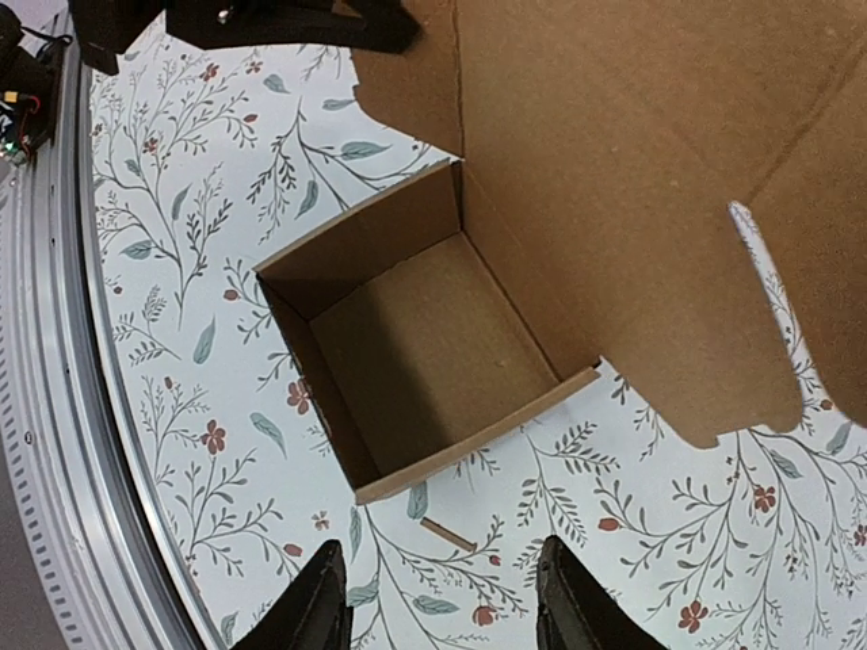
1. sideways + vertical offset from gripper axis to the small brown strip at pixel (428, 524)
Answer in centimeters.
0.4 to the left / 9.8 down
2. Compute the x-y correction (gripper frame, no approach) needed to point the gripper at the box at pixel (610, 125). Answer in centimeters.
4.0 to the right / 8.9 up
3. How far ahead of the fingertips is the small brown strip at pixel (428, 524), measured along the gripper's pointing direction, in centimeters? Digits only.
9.4
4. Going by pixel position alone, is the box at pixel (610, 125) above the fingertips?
yes
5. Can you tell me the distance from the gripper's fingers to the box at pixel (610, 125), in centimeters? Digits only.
10.6
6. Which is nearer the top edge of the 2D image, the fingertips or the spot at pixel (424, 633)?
the fingertips
